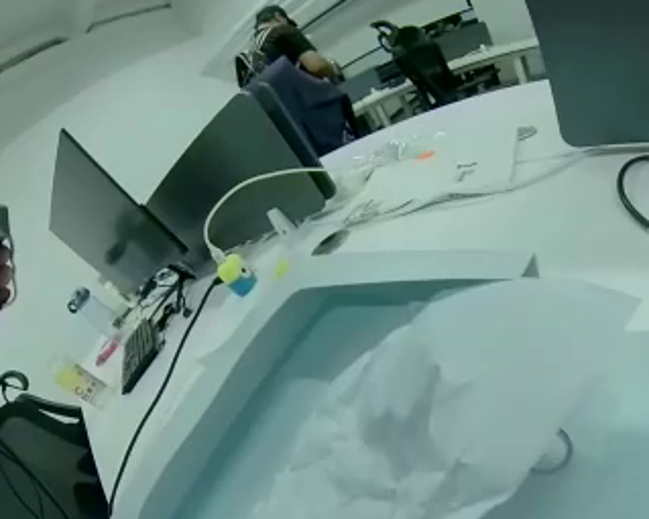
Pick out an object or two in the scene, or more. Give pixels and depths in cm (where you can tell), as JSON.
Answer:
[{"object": "sheet", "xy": [448, 391]}, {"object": "tray", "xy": [204, 432], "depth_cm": 21.8}]

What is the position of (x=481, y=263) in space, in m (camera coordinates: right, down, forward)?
(0.085, -0.002, 0.158)

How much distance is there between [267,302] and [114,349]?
3.702ft

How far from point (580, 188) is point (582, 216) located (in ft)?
0.188

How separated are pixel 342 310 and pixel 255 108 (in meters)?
0.382

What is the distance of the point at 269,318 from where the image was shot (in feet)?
0.835

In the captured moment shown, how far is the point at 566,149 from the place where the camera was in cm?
33.4

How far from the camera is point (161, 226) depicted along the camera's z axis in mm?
668

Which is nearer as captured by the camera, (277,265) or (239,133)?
(277,265)

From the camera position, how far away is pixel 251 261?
0.686 metres

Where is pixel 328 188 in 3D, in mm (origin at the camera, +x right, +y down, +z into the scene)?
(6, -131, 594)

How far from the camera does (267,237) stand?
2.419ft

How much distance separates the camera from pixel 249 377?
246 millimetres

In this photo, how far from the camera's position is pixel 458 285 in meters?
0.161

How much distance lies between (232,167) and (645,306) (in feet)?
2.140

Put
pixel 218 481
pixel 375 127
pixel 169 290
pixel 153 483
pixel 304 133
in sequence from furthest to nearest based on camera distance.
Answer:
pixel 375 127 → pixel 304 133 → pixel 169 290 → pixel 218 481 → pixel 153 483

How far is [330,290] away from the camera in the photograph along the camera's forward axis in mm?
241

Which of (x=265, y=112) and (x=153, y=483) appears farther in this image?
(x=265, y=112)
